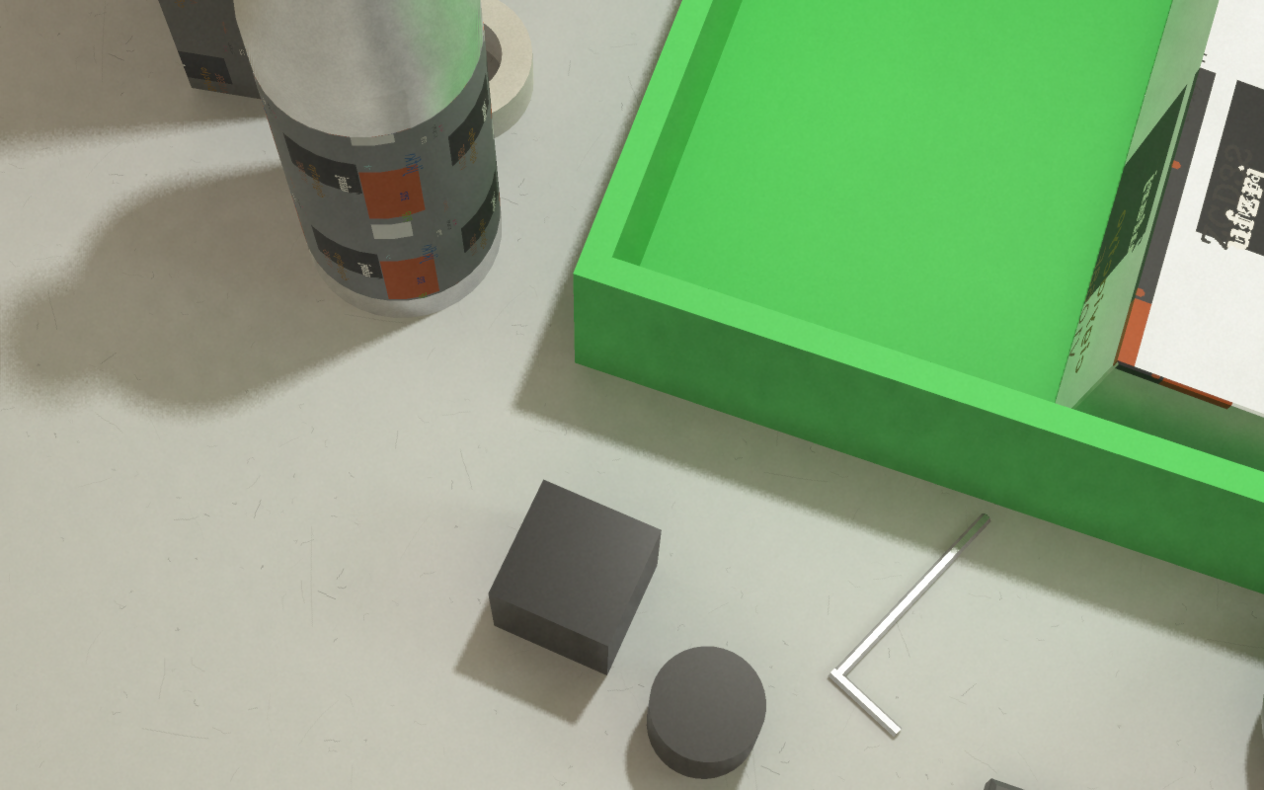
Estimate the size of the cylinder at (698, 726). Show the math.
Actual span ~ 4.2 cm
Opposite edges: (680, 773), (729, 650)
Span in the image = sqrt((729 - 680)**2 + (773 - 650)**2) = 132 px
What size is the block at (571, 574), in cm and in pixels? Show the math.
Actual span ~ 4.4 cm
Opposite edges: (510, 548), (638, 604)
Span in the image = sqrt((638 - 510)**2 + (604 - 548)**2) = 140 px
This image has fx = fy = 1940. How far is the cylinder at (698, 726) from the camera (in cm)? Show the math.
Distance = focal length * actual span / span in the image = 1940 * 4.2 / 132 = 61.7 cm
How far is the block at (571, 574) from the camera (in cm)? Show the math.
Distance = focal length * actual span / span in the image = 1940 * 4.4 / 140 = 61.0 cm
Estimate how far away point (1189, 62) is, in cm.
65.0
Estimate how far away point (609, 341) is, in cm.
64.7
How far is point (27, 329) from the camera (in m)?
0.677
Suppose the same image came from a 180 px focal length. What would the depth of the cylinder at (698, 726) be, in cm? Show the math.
Distance = focal length * actual span / span in the image = 180 * 4.2 / 132 = 5.7 cm
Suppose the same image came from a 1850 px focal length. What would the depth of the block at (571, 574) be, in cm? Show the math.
Distance = focal length * actual span / span in the image = 1850 * 4.4 / 140 = 58.1 cm
